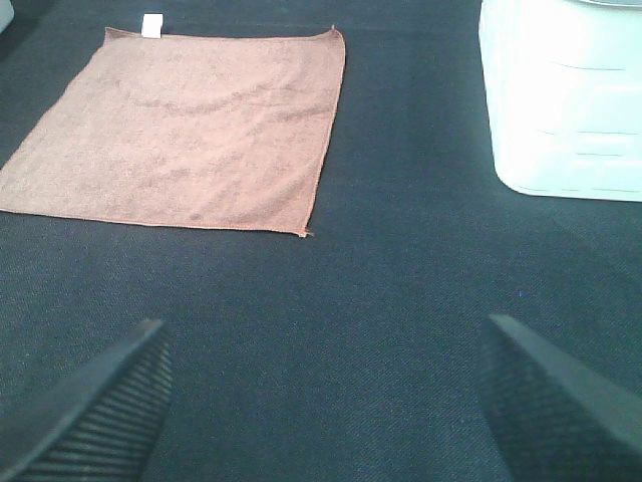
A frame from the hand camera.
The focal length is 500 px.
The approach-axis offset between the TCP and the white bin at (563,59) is 267 millimetres.
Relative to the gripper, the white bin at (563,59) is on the right.
